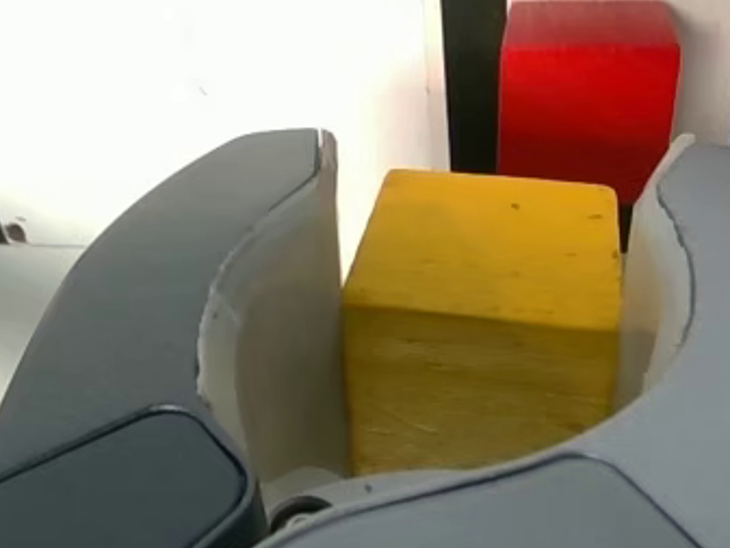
What depth would a depth sensor at the camera report for the spot at [55, 102]? Tell me briefly.
The spot at [55, 102] sits 276 millimetres from the camera.
distance camera the spot at [484, 161]
Answer in a sentence.
Relative to the camera, the spot at [484, 161] sits at a depth of 257 millimetres.
Length of the straight line joining the spot at [172, 79] and the spot at [55, 102]? Reply in plain English.
Straight-line distance, the spot at [172, 79] to the spot at [55, 102]: 45 millimetres.
Please determine how far apart the spot at [235, 74] and the spot at [484, 161] are. Answer in a sentence.
The Euclidean distance from the spot at [235, 74] to the spot at [484, 161] measures 81 millimetres.
Could you check which is nearer to the camera, the spot at [722, 31] or the spot at [235, 74]? Answer in a sentence.
The nearer to the camera, of the spot at [722, 31] and the spot at [235, 74], is the spot at [722, 31].
